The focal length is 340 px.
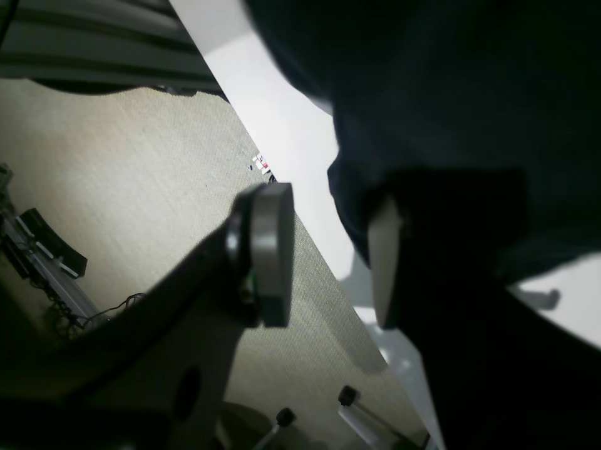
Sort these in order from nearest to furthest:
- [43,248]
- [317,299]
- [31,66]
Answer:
1. [31,66]
2. [317,299]
3. [43,248]

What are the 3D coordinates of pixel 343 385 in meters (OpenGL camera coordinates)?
(0.152, -0.560, -1.187)

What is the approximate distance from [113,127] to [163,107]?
0.775 feet

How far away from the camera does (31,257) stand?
1.563m

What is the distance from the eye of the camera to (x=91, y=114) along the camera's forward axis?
1.258 metres

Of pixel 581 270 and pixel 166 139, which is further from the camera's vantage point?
pixel 166 139

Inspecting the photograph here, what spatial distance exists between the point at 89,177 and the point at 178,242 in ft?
1.378

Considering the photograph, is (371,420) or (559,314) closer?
(559,314)

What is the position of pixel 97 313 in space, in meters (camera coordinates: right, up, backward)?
(-0.919, -0.404, -1.635)

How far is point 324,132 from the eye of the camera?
25.0cm

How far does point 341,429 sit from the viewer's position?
1.266 metres

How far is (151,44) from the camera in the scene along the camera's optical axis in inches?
10.00

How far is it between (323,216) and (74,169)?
143.4 cm

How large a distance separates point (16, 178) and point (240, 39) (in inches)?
67.80

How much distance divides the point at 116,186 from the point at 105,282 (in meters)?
0.484

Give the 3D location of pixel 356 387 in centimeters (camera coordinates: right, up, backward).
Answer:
(19.5, -55.9, -116.7)

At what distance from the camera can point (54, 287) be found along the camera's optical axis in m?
1.562

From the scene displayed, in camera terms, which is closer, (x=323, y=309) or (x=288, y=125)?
(x=288, y=125)

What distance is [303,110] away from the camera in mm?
249

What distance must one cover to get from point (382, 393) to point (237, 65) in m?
1.161

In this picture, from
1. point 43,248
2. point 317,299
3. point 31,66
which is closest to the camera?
point 31,66

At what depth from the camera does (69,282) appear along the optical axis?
1.576m

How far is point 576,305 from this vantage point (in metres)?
0.224
